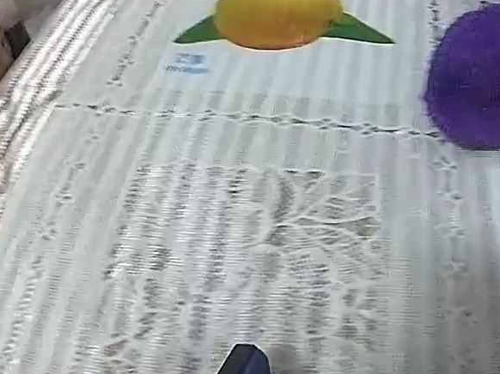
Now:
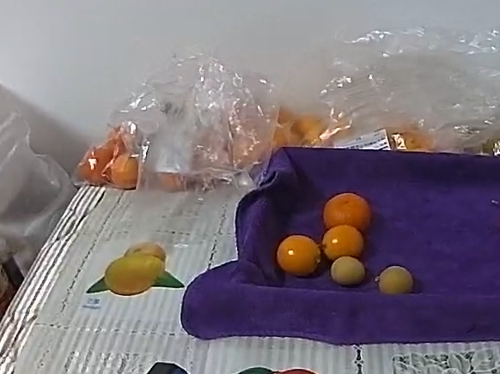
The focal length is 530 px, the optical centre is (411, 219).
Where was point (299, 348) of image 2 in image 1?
out of view
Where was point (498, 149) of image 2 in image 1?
out of view
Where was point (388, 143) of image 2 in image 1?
out of view
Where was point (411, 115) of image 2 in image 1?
out of view
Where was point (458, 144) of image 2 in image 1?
out of view
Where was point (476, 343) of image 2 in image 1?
out of view
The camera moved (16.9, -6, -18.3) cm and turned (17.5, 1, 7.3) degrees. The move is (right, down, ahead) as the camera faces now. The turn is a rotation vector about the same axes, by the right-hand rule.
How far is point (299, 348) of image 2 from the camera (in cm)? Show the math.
Match in image 1: out of view, so can't triangulate
Depth ≈ 36.5 cm
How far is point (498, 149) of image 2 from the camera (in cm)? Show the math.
Match in image 1: out of view, so can't triangulate
Depth ≈ 55.9 cm
